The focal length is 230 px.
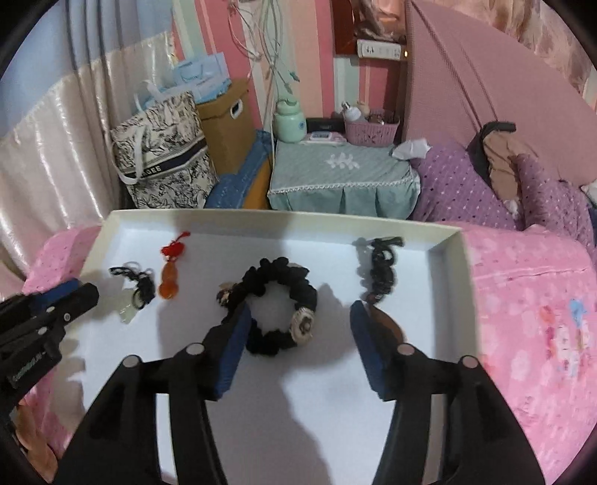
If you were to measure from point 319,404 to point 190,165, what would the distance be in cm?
56.8

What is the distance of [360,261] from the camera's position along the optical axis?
0.167 meters

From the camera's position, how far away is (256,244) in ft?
0.600

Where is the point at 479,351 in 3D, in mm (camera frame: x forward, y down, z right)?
(92, 62, 105)

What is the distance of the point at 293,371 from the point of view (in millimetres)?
132

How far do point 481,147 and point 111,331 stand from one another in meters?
1.001

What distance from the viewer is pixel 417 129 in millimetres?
616

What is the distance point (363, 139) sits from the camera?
0.720m

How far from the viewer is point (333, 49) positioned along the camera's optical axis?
552 mm

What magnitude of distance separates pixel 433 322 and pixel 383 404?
67 mm

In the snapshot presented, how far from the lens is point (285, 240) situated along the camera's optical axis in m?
0.180

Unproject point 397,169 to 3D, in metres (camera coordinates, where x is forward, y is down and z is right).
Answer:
(0.652, -0.239, 0.311)

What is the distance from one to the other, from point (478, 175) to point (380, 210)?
0.367m

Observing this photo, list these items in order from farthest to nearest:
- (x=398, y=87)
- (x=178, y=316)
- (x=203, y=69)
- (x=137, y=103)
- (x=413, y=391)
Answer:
(x=398, y=87) → (x=203, y=69) → (x=137, y=103) → (x=178, y=316) → (x=413, y=391)

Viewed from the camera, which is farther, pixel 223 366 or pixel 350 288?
pixel 350 288

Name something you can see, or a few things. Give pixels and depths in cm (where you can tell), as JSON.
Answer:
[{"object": "brown drop pendant", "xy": [384, 317]}, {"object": "cardboard box", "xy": [231, 127], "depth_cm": 63.1}, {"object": "black scrunchie bracelet", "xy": [276, 269]}, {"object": "patterned tote bag", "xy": [161, 160], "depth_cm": 46.1}, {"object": "teal cloth", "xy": [343, 168], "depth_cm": 67.6}, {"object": "black cord", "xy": [144, 289]}]

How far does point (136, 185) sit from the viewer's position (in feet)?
1.726

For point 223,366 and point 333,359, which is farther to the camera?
point 333,359
